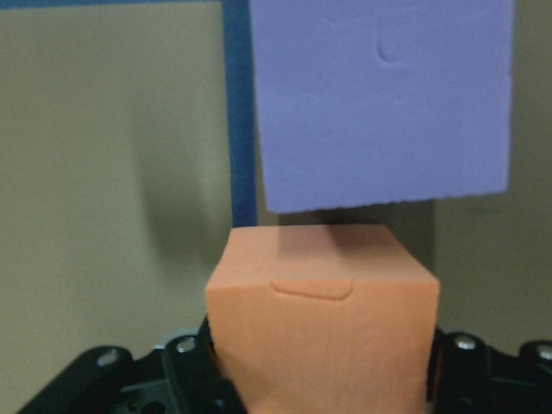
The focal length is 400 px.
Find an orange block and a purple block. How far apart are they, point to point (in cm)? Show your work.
Orange block: pixel (323, 310), depth ≈ 10.4 cm
Purple block: pixel (384, 94), depth ≈ 9.2 cm
Offset in the image plane ≈ 5.4 cm
Depth offset = 10.4 - 9.2 = 1.2 cm
Distance = √(offset in the image plane² + depth offset²) = √(5.4² + 1.2²) = 5.5 cm
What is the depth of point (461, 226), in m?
0.16
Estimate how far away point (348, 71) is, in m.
0.09
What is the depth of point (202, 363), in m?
0.10
